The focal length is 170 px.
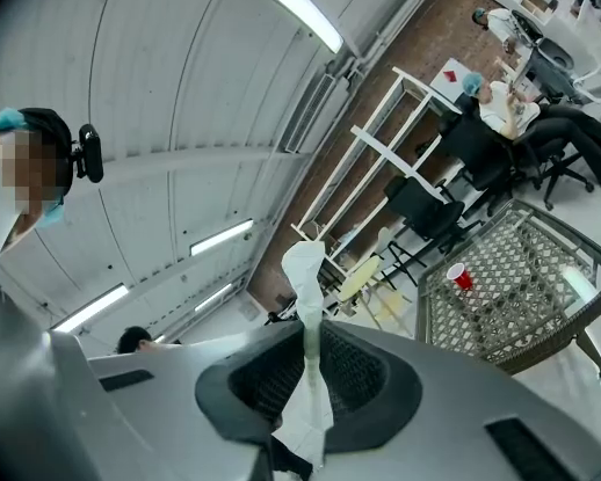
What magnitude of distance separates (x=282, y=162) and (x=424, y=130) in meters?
2.49

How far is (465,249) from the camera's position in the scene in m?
0.61

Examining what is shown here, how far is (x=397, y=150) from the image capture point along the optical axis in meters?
2.36

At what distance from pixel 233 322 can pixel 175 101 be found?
239.03 inches

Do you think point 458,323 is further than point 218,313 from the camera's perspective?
No

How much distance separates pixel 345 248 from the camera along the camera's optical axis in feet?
11.22

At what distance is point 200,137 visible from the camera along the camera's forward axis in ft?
5.29

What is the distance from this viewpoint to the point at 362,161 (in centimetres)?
276.5

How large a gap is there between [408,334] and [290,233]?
11.198 ft

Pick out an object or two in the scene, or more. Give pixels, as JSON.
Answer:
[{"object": "thin white paper-wrapped straw", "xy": [305, 279]}]

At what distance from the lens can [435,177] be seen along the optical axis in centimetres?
218.4

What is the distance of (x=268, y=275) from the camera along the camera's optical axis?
18.371ft

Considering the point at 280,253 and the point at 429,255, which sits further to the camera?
the point at 280,253

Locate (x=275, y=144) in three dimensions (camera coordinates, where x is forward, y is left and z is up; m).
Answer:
(2.339, 0.374, 1.383)

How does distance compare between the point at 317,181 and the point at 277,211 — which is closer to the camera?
the point at 317,181

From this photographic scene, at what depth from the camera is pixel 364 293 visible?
316.2 cm

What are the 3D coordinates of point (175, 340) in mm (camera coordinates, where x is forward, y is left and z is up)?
(4748, 4150, -3268)

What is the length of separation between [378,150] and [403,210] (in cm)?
87.4
